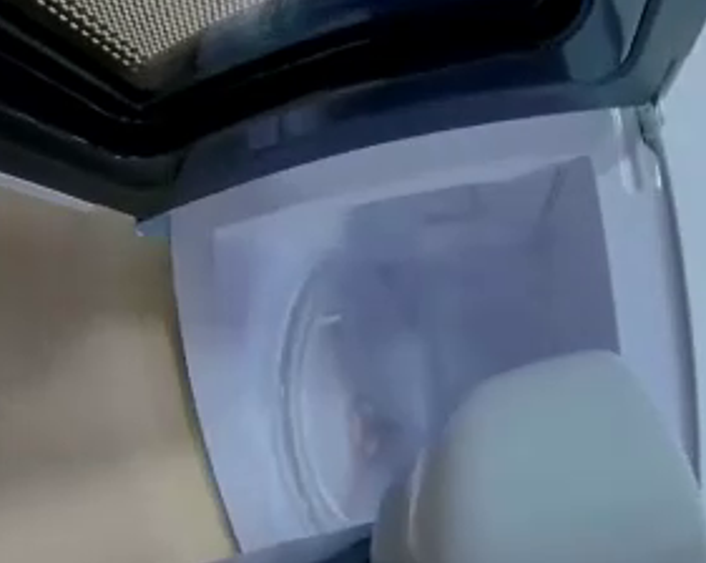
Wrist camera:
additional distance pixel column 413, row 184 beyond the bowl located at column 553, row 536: 103 mm.
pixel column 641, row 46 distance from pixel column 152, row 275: 228 mm.
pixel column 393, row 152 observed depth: 141 mm.
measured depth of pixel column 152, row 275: 205 mm.
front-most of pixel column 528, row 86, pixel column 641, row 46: Pixel column 641, row 46.
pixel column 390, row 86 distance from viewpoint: 105 mm.
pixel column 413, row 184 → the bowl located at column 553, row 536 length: 132 mm.
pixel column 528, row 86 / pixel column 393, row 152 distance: 55 mm.
